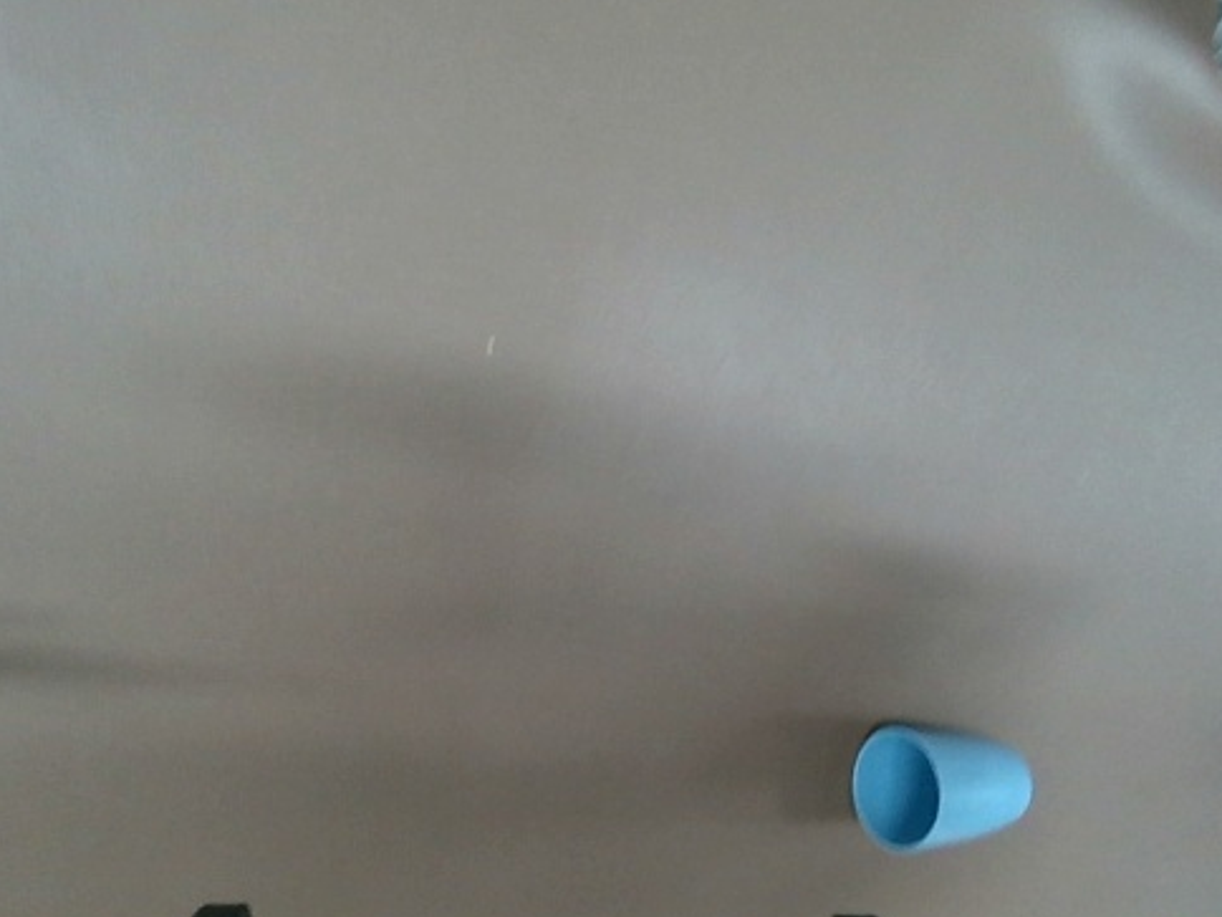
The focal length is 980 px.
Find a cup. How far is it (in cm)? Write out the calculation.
Pixel: (935, 789)
Edge pixels: (854, 786), (1031, 786)
Span in the image = 1031 - 854 = 177 px
Actual span ≈ 12.1 cm
Distance = focal length * actual span / span in the image = 980 * 12.1 / 177 = 67.0 cm
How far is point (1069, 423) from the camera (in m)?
0.66
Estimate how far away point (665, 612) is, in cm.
57.9
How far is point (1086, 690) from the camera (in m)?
0.75
